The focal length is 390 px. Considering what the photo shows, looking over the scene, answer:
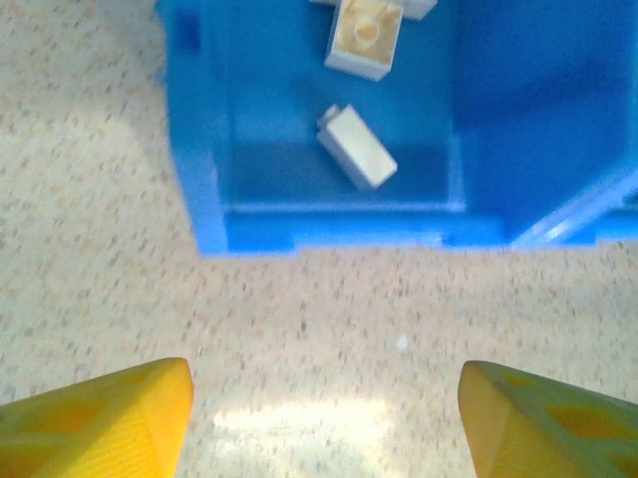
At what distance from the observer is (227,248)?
0.513 ft

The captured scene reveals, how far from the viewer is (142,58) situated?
0.198 m

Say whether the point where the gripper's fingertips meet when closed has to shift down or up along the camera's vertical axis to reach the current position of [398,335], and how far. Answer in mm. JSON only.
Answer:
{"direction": "down", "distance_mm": 25}

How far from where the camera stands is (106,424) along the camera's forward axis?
0.062 meters

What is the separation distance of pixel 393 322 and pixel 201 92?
18.0 cm

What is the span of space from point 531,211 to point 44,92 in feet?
0.781

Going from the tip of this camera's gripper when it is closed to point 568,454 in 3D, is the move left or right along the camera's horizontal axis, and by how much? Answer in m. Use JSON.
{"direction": "right", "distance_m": 0.034}

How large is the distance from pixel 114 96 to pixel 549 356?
1.014 feet

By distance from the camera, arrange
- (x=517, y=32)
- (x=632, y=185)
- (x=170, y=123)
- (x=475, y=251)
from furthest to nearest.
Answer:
(x=475, y=251)
(x=517, y=32)
(x=632, y=185)
(x=170, y=123)

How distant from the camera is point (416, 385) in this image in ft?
0.800

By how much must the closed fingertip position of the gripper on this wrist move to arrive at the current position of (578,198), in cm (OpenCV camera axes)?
(9.7, -4.9, 5.2)

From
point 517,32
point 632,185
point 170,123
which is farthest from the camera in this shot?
point 517,32

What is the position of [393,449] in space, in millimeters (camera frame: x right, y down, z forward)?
(47, 135, 245)

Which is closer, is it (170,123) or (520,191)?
(170,123)

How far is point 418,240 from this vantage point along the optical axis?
0.177 meters

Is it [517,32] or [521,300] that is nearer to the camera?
[517,32]

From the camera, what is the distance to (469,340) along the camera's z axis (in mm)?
248

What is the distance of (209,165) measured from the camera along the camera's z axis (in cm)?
10.7

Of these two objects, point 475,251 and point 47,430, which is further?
point 475,251

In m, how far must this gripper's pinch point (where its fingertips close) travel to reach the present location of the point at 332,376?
0.148

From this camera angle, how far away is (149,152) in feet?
0.665

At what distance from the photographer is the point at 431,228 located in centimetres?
17.5

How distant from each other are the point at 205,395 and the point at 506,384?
0.187 metres

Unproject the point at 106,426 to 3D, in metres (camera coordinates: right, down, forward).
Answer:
(-0.034, 0.030, 0.061)

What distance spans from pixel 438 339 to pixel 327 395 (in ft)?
0.254

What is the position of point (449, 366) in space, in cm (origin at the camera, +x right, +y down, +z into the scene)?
(8.3, 8.2, 24.7)
